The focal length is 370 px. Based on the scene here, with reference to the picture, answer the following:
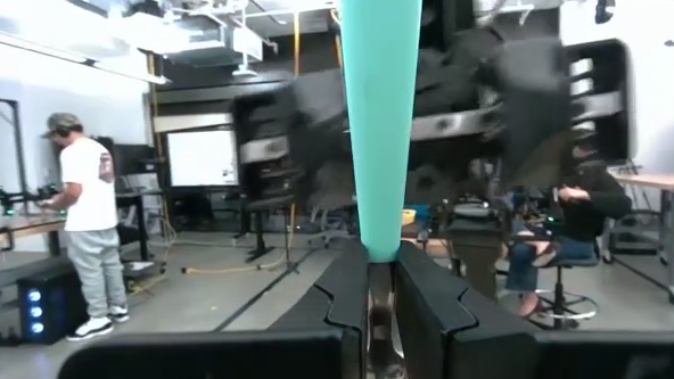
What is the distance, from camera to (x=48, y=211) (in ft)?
9.904

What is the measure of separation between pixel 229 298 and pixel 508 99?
3.515 metres

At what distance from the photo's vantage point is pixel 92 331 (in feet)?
9.040

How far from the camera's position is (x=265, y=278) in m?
3.802

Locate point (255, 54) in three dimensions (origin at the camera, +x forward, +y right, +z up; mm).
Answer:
(4940, -1078, 1801)

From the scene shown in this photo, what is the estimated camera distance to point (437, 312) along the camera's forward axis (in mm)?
68

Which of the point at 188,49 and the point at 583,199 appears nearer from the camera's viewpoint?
the point at 583,199

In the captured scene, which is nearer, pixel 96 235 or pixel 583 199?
pixel 583 199

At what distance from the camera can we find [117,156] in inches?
141.33

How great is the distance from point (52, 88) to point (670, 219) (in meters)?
6.138

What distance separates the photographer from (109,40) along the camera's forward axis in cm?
435.4

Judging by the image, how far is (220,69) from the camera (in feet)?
16.867

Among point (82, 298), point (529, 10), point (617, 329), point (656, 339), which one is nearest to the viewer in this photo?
point (656, 339)

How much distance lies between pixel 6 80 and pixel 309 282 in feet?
11.456

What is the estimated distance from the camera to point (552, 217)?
2043 millimetres

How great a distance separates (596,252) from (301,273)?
2.674 m

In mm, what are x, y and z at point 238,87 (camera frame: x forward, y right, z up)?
(5145, -1357, 1417)

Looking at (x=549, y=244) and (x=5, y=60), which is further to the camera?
(x=5, y=60)

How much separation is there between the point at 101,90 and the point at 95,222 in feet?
8.410

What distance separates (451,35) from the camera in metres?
0.186

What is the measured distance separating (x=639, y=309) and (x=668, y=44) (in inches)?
105.34

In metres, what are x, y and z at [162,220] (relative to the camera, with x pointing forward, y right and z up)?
(4.940, -2.318, -0.409)

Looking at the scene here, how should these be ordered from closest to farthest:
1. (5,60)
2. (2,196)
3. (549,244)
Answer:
(549,244), (2,196), (5,60)
